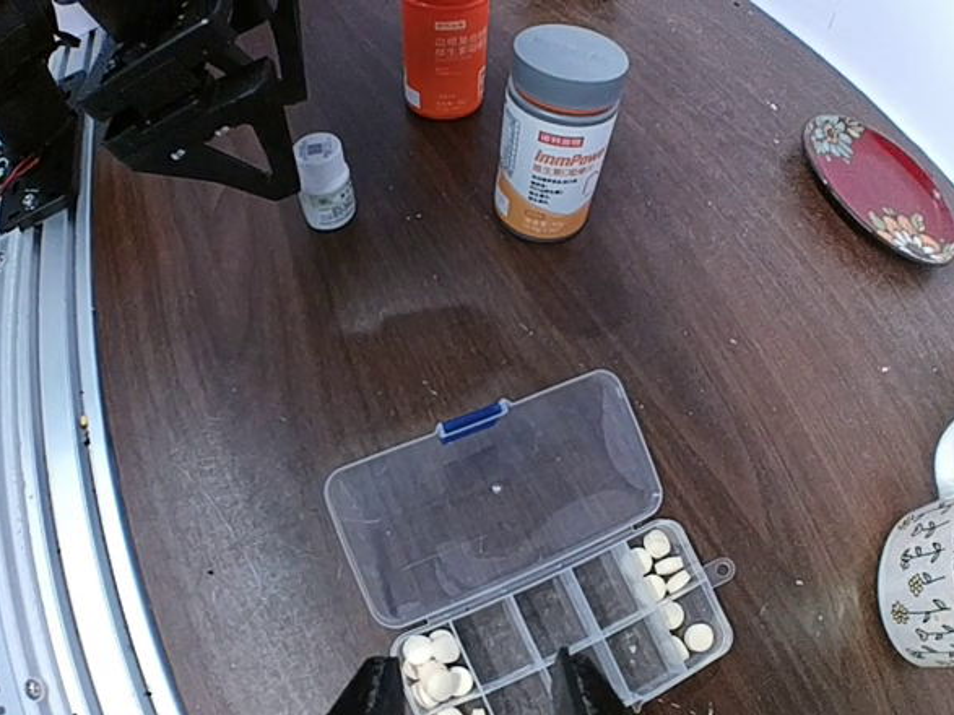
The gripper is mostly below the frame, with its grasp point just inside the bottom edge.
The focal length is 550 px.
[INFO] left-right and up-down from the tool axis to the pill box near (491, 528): Right 1 centimeter, down 6 centimeters.
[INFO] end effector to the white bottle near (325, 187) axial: 22 centimeters.
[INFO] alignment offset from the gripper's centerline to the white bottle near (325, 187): Left 8 centimeters, up 7 centimeters.
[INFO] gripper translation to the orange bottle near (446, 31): Left 2 centimeters, up 16 centimeters, forward 27 centimeters.
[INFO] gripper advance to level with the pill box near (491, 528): 12 centimeters.
